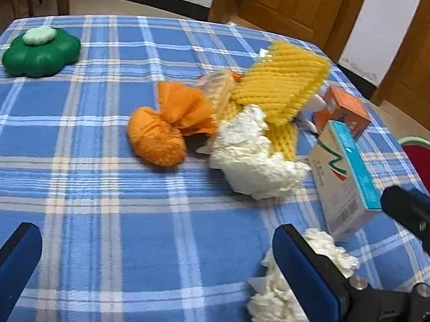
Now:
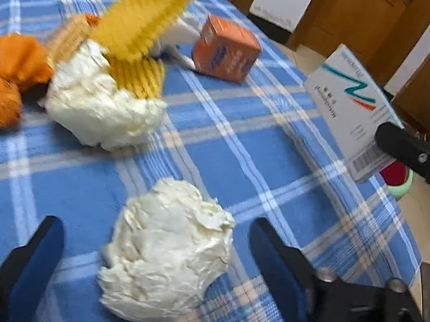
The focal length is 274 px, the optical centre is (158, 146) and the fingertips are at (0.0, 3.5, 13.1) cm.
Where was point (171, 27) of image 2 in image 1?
[311, 99]
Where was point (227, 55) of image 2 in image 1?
[344, 124]
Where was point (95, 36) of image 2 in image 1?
[242, 95]
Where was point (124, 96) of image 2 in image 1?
[279, 157]
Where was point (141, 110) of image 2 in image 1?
[293, 171]
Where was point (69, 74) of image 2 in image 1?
[239, 133]
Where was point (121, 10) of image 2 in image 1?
[263, 74]
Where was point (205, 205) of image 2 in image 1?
[339, 251]
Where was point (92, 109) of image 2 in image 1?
[260, 166]
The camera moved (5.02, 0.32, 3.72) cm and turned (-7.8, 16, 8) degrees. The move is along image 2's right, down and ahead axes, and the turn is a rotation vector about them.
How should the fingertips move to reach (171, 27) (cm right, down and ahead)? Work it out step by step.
In image 1: (311, 99)
Lens distortion: too large to triangulate
Estimated depth ≈ 21.4 cm
Right of the camera ≈ 1.1 cm
Down from the camera ≈ -10.0 cm
From the fingertips = (right, down, depth) - fingertips = (1.1, -10.0, 21.4) - (0.0, 3.5, 13.1) = (1.1, -13.5, 8.3) cm
Between the fingers? no
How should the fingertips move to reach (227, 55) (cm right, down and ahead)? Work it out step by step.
In image 1: (344, 124)
Lens distortion: too large to triangulate
Estimated depth ≈ 22.9 cm
Right of the camera ≈ 6.1 cm
Down from the camera ≈ -8.1 cm
From the fingertips = (right, down, depth) - fingertips = (6.1, -8.1, 22.9) - (0.0, 3.5, 13.1) = (6.1, -11.6, 9.8) cm
Between the fingers? no
